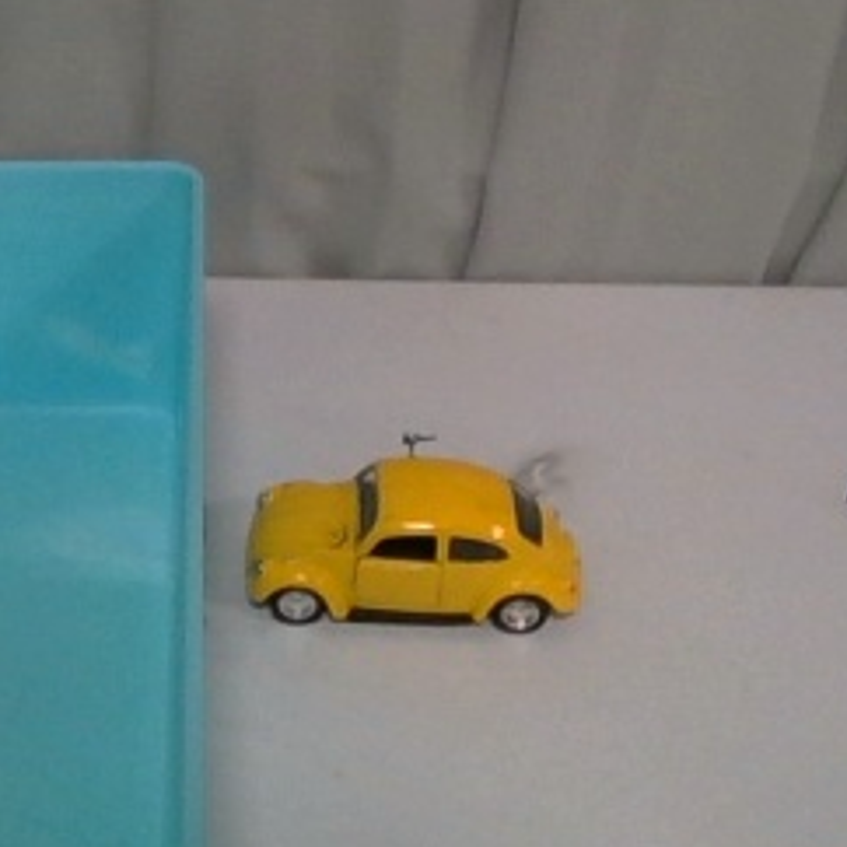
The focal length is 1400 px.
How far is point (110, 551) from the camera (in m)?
0.467
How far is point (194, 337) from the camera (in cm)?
41.2
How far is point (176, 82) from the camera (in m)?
0.544
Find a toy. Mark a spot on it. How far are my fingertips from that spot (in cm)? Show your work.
Where the fingertips would meet: at (338, 532), depth ~ 10.2 cm
Toy: at (432, 533), depth ~ 42.2 cm
Forward = object depth - fingertip depth = 42.2 - 10.2 = 32.0 cm
Right of the fingertips ~ 5.6 cm
Down from the fingertips ~ 6.8 cm
Total distance = sqrt(forward**2 + right**2 + down**2) = sqrt(32.0**2 + 5.6**2 + 6.8**2) = 33.2 cm
